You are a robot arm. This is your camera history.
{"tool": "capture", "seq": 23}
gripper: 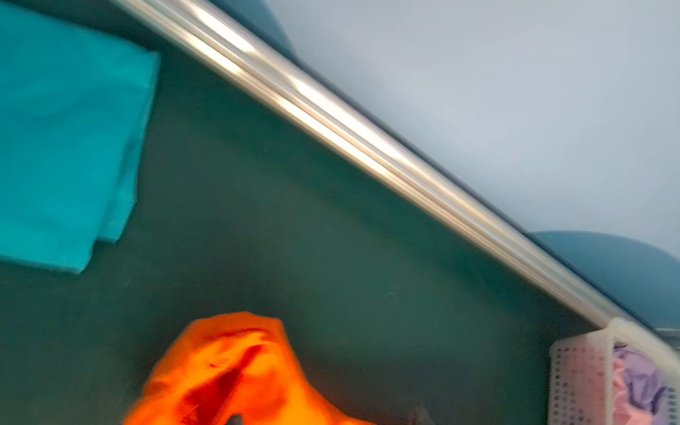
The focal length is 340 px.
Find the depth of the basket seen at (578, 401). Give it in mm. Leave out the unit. 499
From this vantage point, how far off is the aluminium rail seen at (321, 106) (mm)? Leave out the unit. 342
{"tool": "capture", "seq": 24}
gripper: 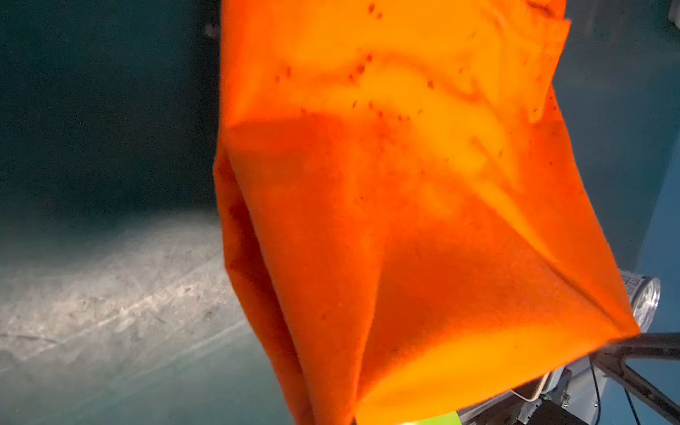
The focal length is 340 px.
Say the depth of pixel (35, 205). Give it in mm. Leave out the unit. 115
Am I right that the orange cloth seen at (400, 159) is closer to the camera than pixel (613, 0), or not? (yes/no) Yes
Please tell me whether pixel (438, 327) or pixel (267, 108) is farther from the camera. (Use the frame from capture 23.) pixel (438, 327)
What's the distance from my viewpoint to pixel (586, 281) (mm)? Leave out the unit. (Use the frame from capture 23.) 592
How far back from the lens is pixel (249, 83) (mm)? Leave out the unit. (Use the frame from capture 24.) 127
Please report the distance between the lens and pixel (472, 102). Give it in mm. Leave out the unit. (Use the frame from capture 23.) 324
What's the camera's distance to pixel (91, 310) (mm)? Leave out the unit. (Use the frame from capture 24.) 133
